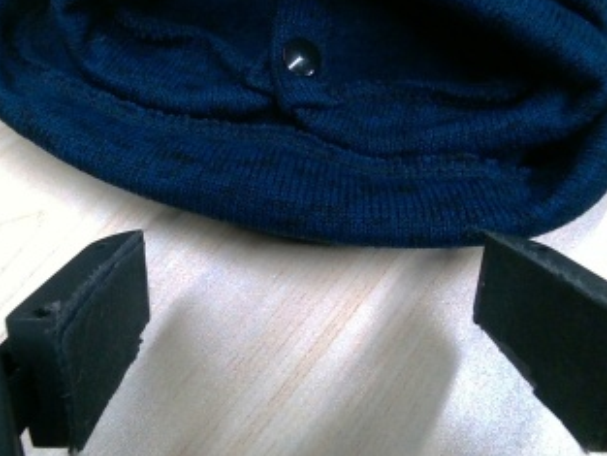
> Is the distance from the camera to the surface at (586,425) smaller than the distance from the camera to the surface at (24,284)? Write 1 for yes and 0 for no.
1
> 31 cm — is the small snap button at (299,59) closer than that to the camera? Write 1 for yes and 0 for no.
1
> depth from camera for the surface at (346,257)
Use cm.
12.9
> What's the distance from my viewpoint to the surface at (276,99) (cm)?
12.5
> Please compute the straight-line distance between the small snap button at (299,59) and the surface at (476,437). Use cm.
11.5
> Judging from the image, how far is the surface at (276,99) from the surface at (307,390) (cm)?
8.3
